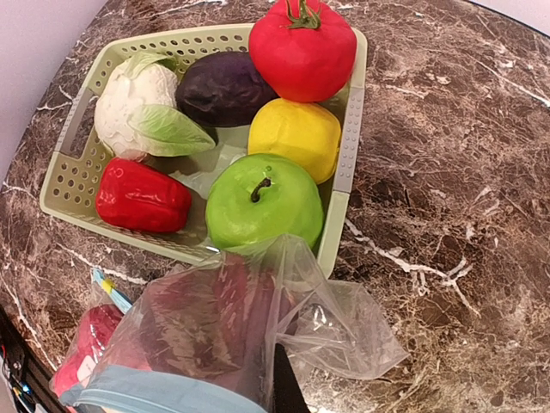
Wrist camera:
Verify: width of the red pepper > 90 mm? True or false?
False.
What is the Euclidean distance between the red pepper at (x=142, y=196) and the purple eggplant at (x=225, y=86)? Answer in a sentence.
distance from the red pepper to the purple eggplant is roughly 118 mm
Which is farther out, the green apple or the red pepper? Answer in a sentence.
Ranking the green apple and the red pepper by depth, the farther comes out as the red pepper.
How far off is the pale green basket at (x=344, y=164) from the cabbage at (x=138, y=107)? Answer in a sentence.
The vector from the cabbage to the pale green basket has a length of 193 mm.
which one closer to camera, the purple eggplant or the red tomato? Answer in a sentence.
Out of the purple eggplant and the red tomato, closest to the camera is the red tomato.
